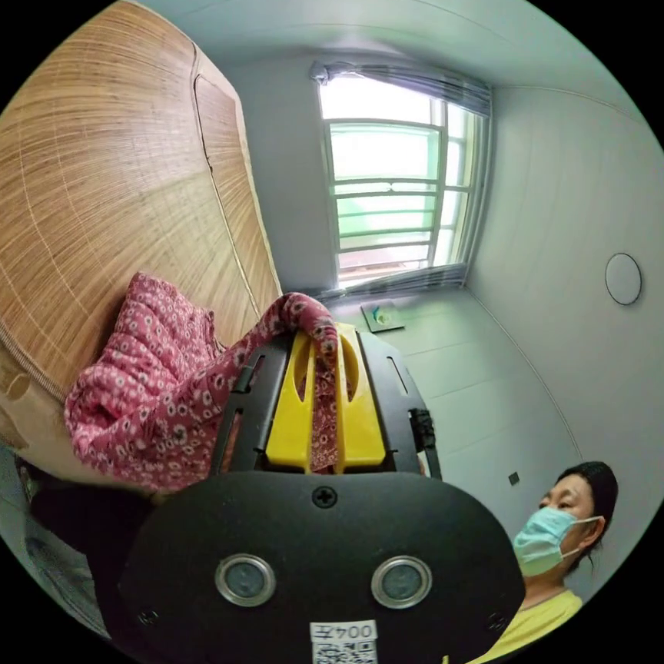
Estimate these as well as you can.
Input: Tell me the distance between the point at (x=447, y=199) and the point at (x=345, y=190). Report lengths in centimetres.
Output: approximately 135.3cm
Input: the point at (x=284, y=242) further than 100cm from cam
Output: yes
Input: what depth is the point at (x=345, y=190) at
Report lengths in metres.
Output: approximately 1.967m
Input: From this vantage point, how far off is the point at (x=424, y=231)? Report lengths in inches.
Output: approximately 98.3in
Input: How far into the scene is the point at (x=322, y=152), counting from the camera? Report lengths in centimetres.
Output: approximately 160.6cm
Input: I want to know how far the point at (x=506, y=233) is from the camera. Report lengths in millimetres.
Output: approximately 1892mm
